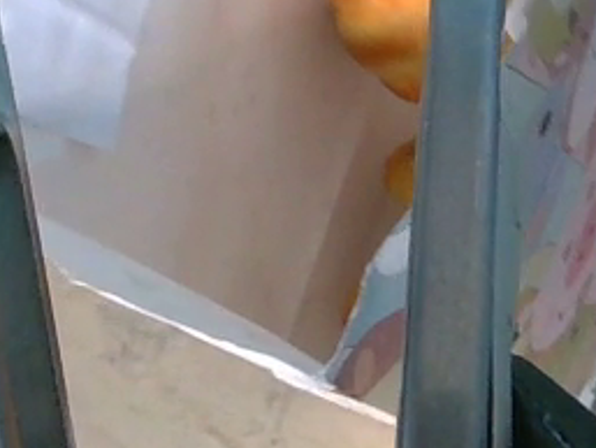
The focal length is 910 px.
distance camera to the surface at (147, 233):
29.4 centimeters
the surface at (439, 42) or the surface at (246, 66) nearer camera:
the surface at (439, 42)
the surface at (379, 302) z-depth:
18.4 centimeters
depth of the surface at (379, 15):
34.6 centimeters
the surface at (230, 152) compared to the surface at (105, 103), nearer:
the surface at (105, 103)
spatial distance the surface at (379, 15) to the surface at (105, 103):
12.8 centimeters
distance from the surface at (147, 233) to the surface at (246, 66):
8.2 centimeters
